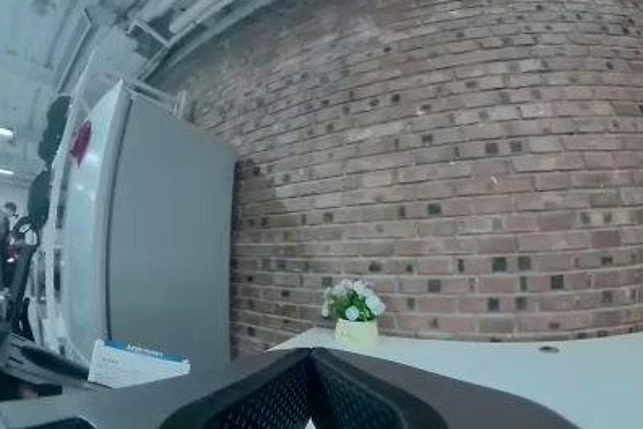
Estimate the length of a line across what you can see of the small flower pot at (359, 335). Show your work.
True size ≈ 11.9 cm
Edges: (335, 332), (377, 334)
Size in the image = √((377 - 335)² + (334 - 332)²) = 42 px
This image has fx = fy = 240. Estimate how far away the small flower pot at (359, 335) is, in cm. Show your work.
Depth = focal length × true size / size in the image = 240 × 11.9 / 42 = 68.0 cm
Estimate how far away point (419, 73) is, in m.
0.755
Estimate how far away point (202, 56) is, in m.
1.349
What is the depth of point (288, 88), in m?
0.992
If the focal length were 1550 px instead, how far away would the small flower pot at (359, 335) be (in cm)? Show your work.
Depth = focal length × true size / size in the image = 1550 × 11.9 / 42 = 439.2 cm
